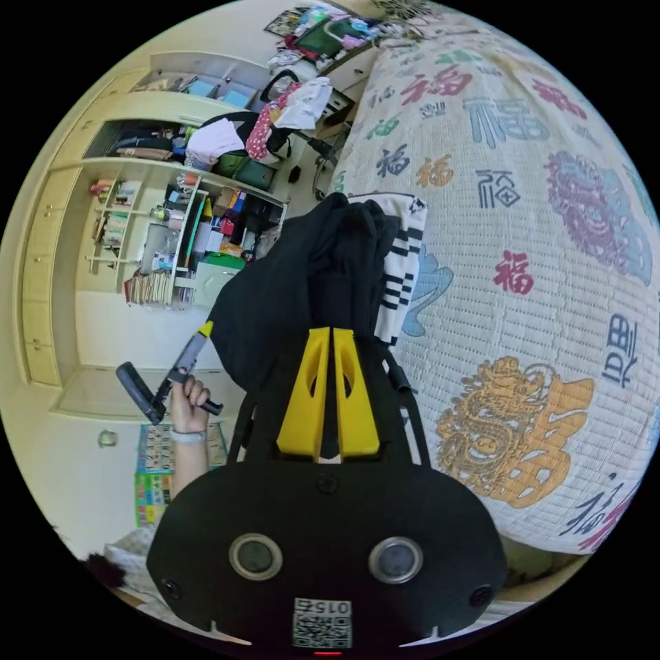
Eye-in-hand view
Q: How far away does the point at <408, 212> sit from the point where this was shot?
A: 8.0 in.
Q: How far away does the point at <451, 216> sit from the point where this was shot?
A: 8.2 in.
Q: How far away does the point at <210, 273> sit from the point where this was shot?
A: 65.2 in.
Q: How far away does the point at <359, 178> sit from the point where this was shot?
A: 13.8 in.
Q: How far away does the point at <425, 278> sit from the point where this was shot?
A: 9.6 in.
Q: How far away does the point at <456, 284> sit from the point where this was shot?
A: 8.3 in.
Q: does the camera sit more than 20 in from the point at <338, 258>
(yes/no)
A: No.
